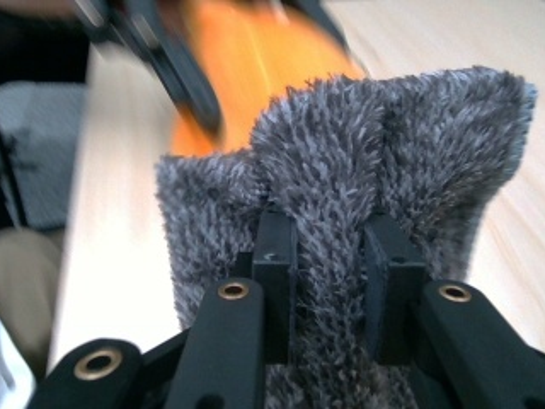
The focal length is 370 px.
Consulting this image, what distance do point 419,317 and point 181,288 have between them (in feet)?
0.194

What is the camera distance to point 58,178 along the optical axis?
1.207 metres

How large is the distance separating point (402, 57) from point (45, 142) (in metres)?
1.328

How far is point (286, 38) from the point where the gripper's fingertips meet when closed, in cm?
8.7

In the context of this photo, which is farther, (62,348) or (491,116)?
(62,348)

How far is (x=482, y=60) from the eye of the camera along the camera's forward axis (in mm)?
385

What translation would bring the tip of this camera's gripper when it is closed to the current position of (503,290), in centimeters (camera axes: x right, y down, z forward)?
(12.0, 4.1, 9.5)

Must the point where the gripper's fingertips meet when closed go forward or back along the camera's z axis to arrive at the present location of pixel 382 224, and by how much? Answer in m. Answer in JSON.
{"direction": "back", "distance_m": 0.026}

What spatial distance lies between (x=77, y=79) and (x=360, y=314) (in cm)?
144.8

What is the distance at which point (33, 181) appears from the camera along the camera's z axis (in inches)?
47.29

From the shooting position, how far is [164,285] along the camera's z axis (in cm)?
21.1

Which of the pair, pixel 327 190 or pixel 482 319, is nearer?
pixel 482 319

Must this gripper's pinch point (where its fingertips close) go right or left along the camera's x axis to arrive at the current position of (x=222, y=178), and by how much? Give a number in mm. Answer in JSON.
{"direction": "left", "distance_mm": 25}

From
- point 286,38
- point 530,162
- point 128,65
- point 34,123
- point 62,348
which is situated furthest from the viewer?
point 34,123

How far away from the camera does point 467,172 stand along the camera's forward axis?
9.0 cm

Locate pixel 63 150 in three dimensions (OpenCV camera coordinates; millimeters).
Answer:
(-717, -185, 1293)

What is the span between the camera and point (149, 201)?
0.831ft

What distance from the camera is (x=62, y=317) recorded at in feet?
0.653

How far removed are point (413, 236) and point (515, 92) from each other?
0.042 metres

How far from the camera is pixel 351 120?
0.267 ft

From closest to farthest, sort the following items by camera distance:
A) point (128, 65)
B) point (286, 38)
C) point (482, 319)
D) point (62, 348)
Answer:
point (482, 319)
point (286, 38)
point (62, 348)
point (128, 65)

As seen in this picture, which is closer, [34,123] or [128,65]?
[128,65]

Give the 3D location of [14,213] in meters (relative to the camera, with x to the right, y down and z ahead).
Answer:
(-0.329, 0.012, 0.481)

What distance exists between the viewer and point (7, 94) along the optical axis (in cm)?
151.2

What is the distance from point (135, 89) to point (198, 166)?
0.956 ft

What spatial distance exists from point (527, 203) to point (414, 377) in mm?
237

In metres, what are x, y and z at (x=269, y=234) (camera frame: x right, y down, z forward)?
(0.000, 0.007, 0.081)
